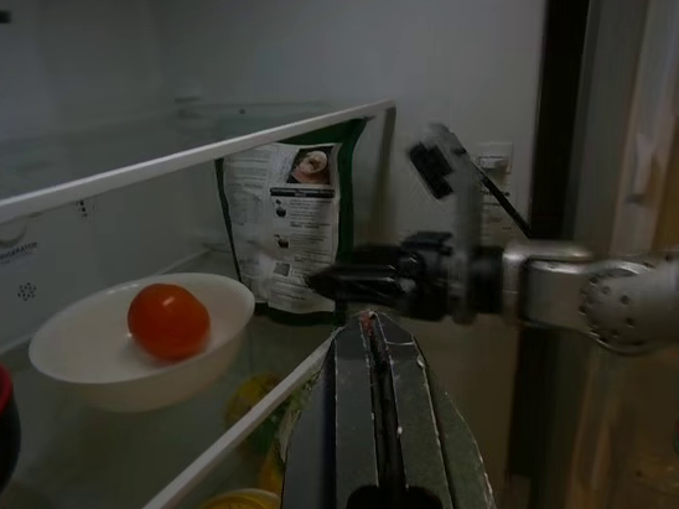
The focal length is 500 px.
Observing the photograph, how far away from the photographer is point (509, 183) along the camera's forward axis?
37.2 centimetres

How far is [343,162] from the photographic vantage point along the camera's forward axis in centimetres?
39.3

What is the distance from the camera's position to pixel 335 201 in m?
0.395

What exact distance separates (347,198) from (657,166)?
0.214 metres

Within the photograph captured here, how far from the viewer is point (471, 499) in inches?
2.55

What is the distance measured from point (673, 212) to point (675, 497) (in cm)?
19.3

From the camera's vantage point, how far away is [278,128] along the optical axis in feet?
1.098

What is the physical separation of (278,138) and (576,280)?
201 mm

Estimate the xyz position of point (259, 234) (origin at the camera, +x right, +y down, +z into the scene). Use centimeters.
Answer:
(-6.4, -1.6, 39.7)

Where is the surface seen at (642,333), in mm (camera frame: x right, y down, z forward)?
(148, 39, 240)

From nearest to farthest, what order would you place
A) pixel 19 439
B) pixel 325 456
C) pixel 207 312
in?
pixel 325 456
pixel 19 439
pixel 207 312

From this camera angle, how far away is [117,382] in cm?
28.0

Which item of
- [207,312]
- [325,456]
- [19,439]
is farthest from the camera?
[207,312]

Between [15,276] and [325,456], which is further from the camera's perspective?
[15,276]

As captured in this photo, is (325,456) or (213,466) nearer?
(325,456)

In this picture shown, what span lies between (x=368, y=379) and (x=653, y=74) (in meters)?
0.252

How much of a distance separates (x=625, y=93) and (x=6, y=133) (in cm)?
43.3

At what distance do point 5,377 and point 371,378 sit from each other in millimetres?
276

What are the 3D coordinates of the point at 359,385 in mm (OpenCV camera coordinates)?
(3, 22, 80)

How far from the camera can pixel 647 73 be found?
252 mm

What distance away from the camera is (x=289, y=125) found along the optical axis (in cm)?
34.4

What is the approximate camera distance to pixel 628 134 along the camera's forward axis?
0.265 meters

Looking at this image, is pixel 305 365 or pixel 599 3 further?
pixel 305 365
